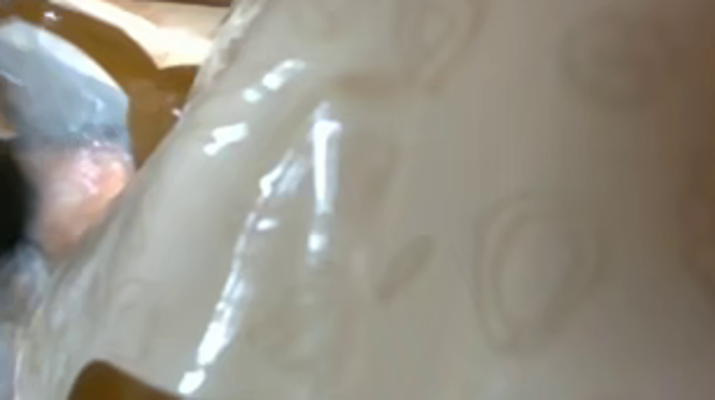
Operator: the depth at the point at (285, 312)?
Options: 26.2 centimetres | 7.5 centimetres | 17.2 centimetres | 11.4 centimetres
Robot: 7.5 centimetres
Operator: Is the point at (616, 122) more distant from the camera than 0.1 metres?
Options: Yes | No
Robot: No
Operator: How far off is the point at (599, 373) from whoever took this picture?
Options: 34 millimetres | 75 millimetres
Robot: 75 millimetres
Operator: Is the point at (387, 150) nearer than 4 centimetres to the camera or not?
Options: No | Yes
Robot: No
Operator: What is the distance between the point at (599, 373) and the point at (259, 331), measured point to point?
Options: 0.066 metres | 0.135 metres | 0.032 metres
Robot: 0.032 metres
